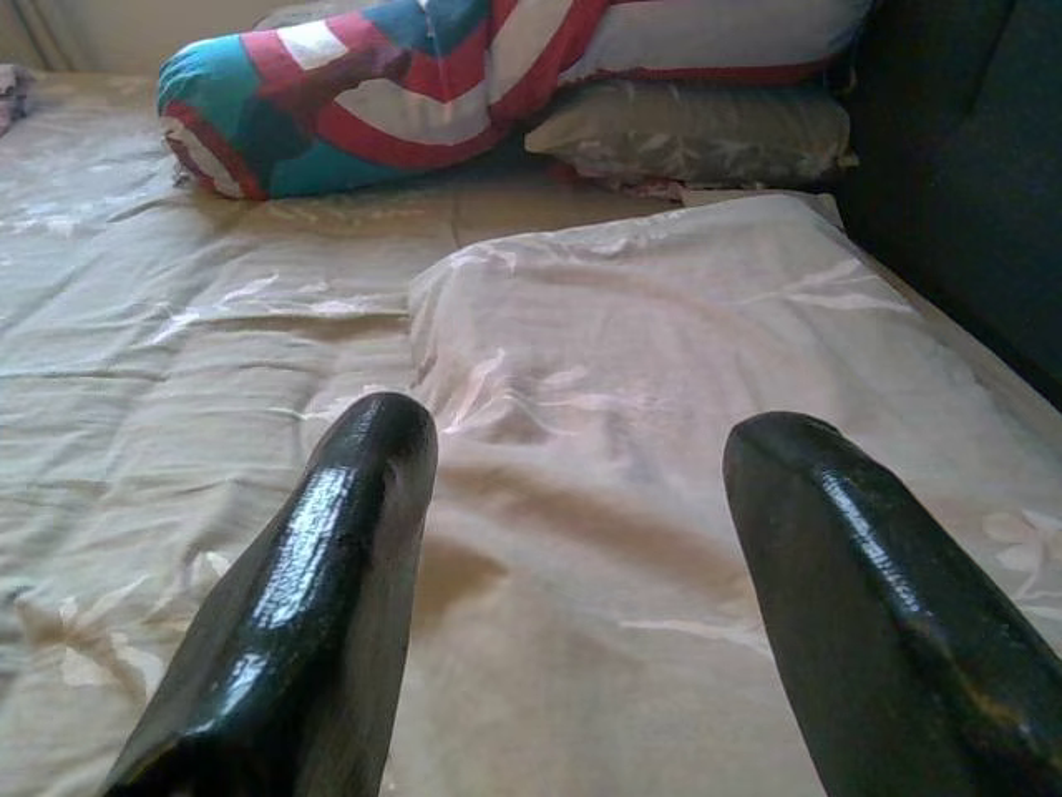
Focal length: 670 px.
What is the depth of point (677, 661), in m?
0.27
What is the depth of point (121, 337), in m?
0.62
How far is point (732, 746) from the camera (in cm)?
24.3
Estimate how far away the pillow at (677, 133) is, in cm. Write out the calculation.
Actual size ≈ 40.1 cm
Edge pixels: (535, 129), (847, 139)
Size in the image = √((847 - 535)² + (139 - 129)²) = 312 px
Distance from the camera = focal length × actual size / size in the image = 670 × 40.1 / 312 = 86.1 cm
